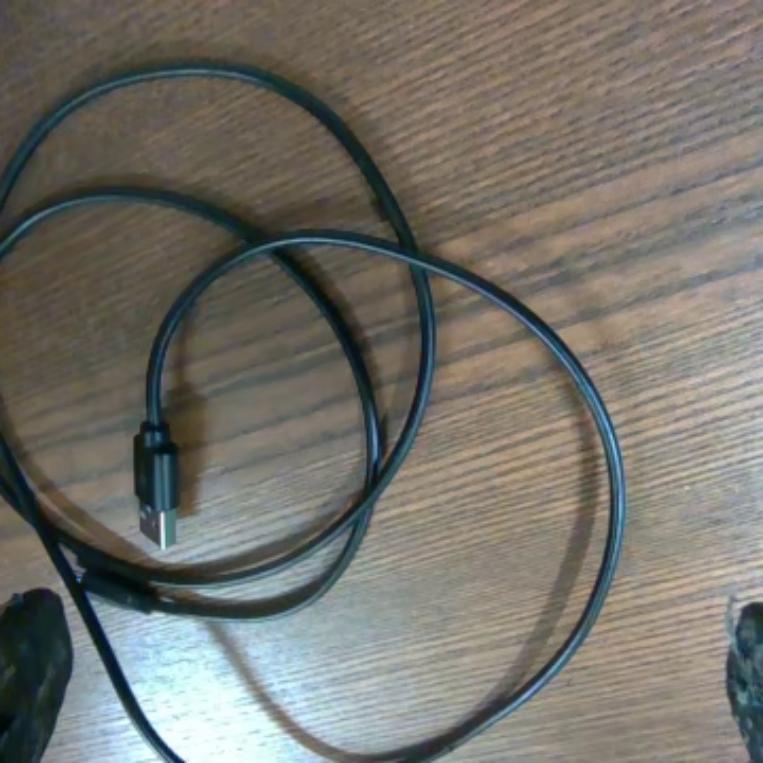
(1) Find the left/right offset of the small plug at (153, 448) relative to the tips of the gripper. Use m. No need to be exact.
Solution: It comes to 0.07 m to the left.
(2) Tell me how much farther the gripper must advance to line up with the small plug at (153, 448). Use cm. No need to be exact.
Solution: 8 cm along the approach axis.
